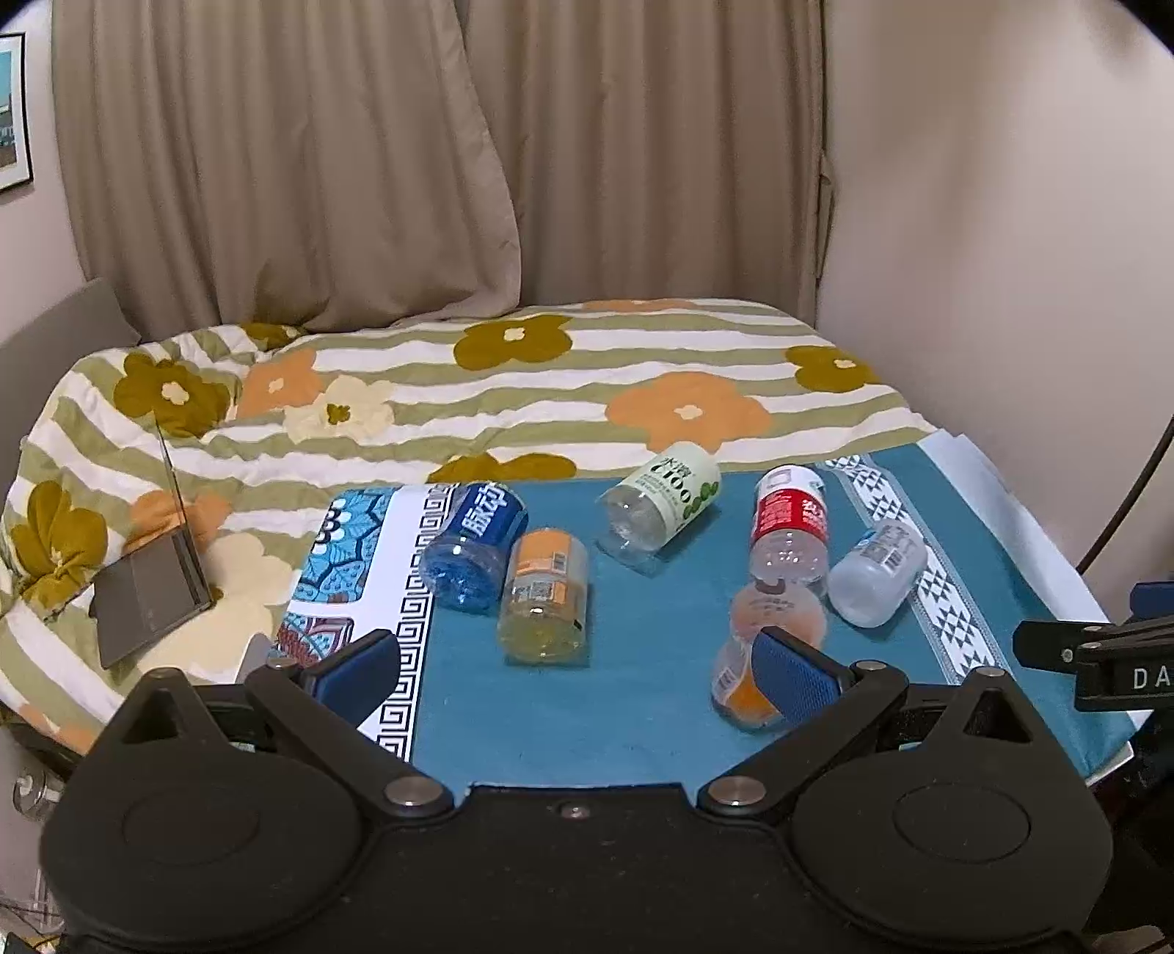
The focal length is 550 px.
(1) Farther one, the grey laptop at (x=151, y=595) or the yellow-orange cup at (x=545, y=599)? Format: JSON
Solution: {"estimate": "grey laptop"}
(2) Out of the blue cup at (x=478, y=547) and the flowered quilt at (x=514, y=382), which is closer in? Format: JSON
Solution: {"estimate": "blue cup"}
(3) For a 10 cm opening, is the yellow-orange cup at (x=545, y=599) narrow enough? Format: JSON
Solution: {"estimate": true}
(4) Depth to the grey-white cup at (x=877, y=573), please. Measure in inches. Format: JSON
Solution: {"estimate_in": 13.5}
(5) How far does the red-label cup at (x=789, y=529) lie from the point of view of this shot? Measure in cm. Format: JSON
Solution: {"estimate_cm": 37.8}
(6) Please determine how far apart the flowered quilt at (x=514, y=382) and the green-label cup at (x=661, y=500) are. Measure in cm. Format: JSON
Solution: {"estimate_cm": 69.7}
